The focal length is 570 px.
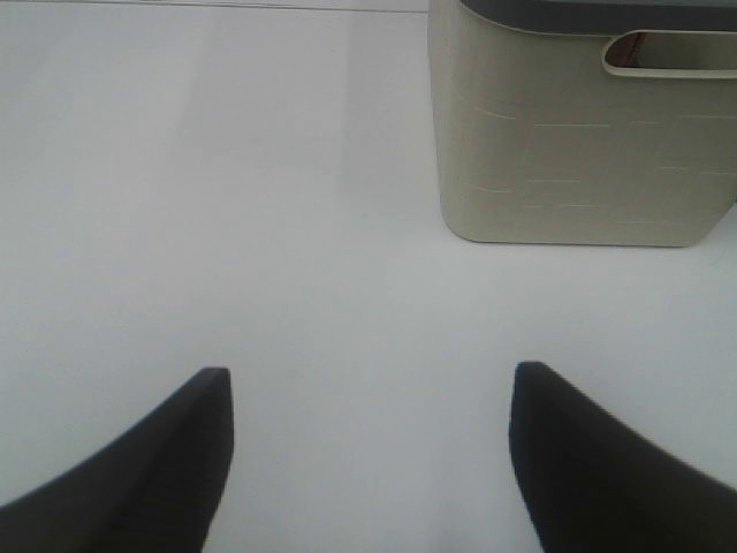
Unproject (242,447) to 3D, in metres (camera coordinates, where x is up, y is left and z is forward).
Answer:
(-0.118, 0.078, 0.357)

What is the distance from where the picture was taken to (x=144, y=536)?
0.07 m

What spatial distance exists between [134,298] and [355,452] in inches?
7.85

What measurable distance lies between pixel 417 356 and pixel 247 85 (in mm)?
351

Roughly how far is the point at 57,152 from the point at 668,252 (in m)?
0.53

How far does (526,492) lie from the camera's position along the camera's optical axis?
0.369 feet

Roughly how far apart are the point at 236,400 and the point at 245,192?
19.2 cm

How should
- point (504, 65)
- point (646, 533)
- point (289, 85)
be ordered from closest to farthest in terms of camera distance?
1. point (646, 533)
2. point (504, 65)
3. point (289, 85)

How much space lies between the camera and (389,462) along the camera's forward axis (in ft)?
1.16

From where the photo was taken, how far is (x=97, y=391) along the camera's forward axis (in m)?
0.38

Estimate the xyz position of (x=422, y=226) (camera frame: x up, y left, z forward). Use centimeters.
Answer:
(2.5, -4.4, 47.5)

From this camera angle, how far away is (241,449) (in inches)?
14.02

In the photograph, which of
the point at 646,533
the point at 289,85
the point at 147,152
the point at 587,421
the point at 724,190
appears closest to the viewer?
the point at 646,533

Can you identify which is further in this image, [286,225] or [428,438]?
[286,225]

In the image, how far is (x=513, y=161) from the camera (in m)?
0.39

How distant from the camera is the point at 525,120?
35.6 cm

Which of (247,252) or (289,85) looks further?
(289,85)

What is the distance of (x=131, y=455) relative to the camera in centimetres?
8.2

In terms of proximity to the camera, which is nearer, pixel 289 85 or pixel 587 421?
pixel 587 421

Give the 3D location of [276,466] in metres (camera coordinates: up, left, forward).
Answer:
(-0.127, 0.056, 0.350)

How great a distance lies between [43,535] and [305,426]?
313 millimetres

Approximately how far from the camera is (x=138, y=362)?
0.39 metres

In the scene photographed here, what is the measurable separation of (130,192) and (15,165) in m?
0.11
